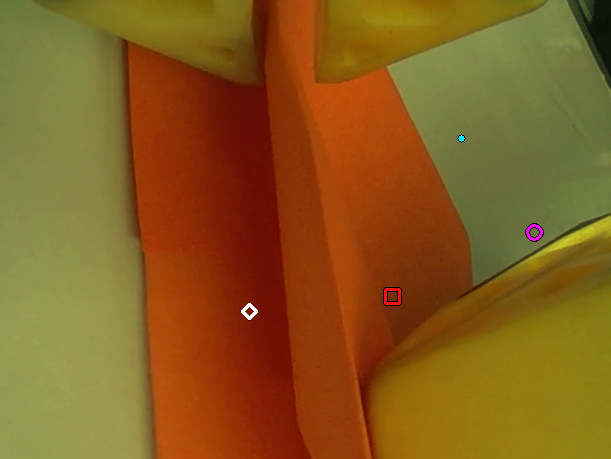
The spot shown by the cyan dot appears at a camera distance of 6.3 inches.
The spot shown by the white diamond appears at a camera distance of 3.5 inches.
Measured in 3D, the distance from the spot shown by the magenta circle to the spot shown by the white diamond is 5.5 inches.
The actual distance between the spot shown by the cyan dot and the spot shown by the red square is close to 2.5 inches.
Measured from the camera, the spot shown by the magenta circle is 7.8 inches away.
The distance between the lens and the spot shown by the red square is 4.6 inches.
